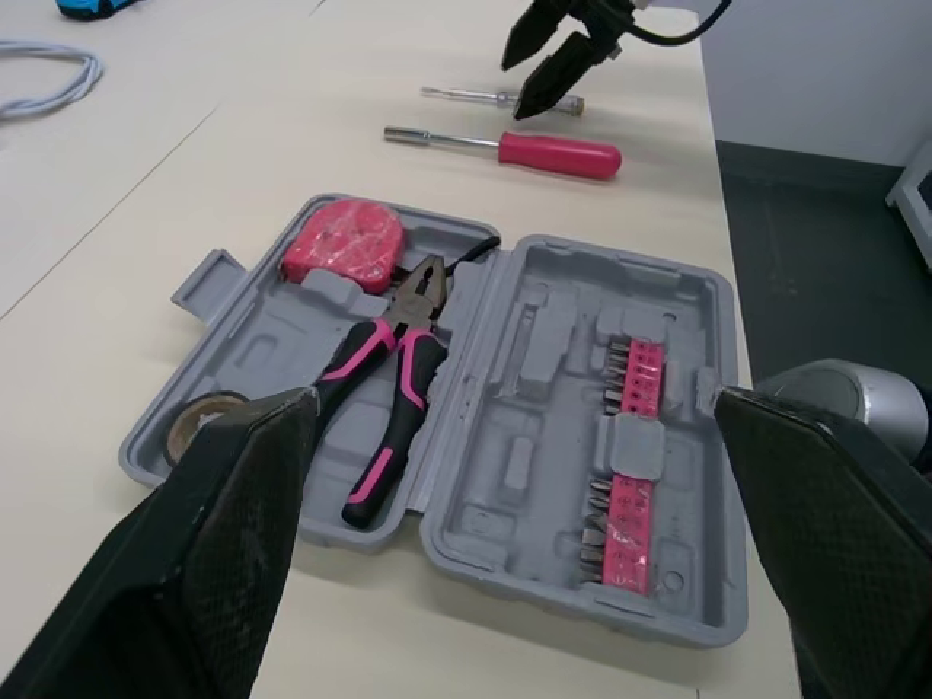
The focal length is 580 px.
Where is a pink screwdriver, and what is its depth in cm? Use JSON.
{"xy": [584, 159], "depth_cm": 41.2}
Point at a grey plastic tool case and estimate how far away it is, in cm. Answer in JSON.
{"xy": [510, 447], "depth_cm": 25.1}
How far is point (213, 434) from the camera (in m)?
0.072
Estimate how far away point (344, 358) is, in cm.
26.3
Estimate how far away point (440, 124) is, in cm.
46.4
